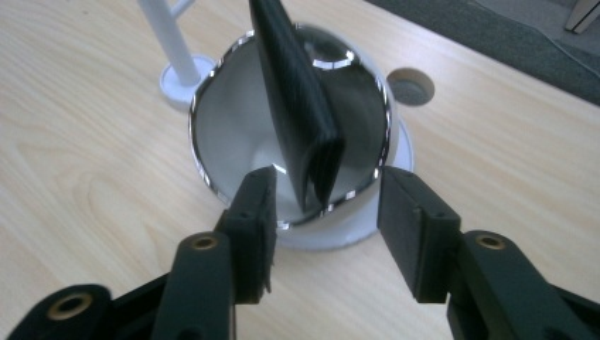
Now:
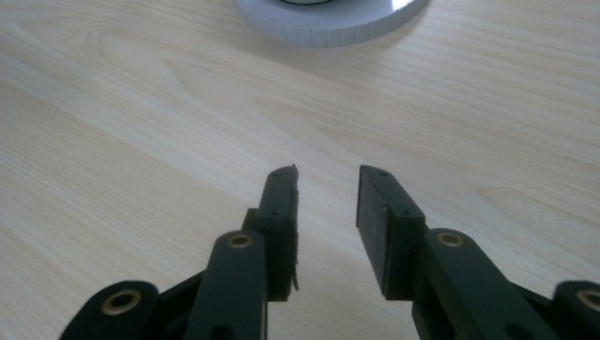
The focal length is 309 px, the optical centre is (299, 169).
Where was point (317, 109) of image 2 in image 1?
[273, 321]
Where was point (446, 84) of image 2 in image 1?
[388, 319]
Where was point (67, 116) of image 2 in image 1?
[46, 272]
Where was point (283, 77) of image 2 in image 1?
hidden
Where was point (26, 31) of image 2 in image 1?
[22, 157]
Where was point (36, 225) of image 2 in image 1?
out of view
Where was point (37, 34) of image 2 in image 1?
[32, 163]
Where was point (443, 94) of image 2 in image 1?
[384, 329]
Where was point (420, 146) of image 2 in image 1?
out of view
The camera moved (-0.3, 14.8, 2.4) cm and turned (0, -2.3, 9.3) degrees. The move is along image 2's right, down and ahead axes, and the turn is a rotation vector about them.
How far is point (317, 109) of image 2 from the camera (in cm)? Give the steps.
Same point in image 1: (273, 321)
Lens distortion: small
With the camera's turn undone = (273, 321) rotated by (0, 2.3, -9.3) degrees = (310, 322)
Disparity in y = 322 - 109 = 213 px
Pixels from centre = 322 - 169 = 153 px
Depth = (focal length · move down - pixels from centre · move ahead) / disparity = (309 · 14.8 - 153 · 2.4) / 213 = (4573.2 - 367.2) / 213 = 4206 / 213 = 19.7 cm
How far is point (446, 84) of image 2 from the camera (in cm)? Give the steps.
Same point in image 1: (388, 319)
Lens distortion: small
With the camera's turn undone = (388, 319) rotated by (0, 2.3, -9.3) degrees = (425, 304)
Disparity in y = 304 - 84 = 220 px
Pixels from centre = 304 - 169 = 135 px
Depth = (focal length · move down - pixels from centre · move ahead) / disparity = (309 · 14.8 - 135 · 2.4) / 220 = (4573.2 - 324) / 220 = 4249.2 / 220 = 19.3 cm
